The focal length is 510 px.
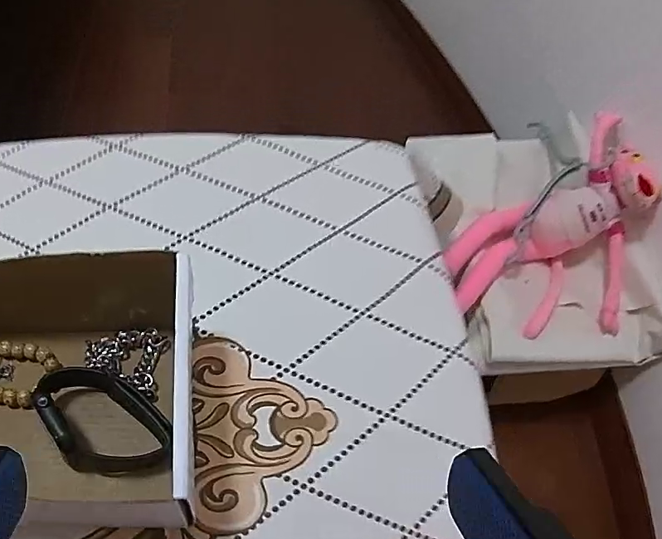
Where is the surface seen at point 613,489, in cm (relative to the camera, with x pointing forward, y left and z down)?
(71.1, -49.5, 34.9)

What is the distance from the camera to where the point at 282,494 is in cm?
24.0

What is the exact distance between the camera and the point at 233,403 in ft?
0.869

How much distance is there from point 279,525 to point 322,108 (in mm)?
1089

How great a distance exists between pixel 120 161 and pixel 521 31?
0.912 metres

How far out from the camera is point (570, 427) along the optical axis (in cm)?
78.3

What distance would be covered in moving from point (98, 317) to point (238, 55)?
3.943ft

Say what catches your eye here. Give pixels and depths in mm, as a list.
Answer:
- pink plush toy [564,232]: 703 mm
- black wristband [104,435]: 236 mm

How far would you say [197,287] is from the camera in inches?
12.01

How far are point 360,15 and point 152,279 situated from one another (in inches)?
62.49

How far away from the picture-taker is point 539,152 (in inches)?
32.28

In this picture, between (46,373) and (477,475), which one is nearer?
(477,475)

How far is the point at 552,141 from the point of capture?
82.0 centimetres

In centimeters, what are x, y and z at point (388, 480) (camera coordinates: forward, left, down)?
(25.5, -3.4, 11.0)

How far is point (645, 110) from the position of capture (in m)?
0.654

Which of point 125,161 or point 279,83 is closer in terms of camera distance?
point 125,161

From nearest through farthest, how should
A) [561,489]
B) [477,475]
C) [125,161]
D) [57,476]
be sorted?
[477,475] < [57,476] < [125,161] < [561,489]

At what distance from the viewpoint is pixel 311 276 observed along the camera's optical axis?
0.326 meters
